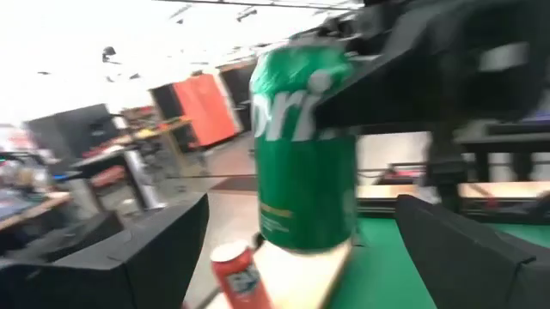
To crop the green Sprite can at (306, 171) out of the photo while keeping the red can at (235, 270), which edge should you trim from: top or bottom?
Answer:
Top.
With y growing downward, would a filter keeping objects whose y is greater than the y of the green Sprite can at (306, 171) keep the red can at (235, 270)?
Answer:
Yes.
